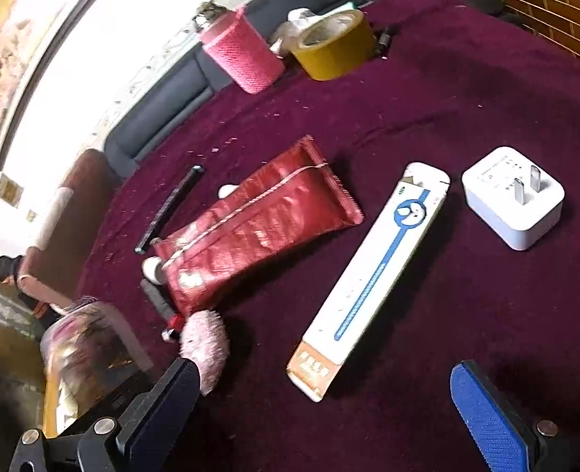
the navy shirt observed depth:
Not found
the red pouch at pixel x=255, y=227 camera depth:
216 mm
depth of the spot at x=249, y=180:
232 mm
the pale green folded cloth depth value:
Pale green folded cloth not found
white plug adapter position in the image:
x=512, y=197
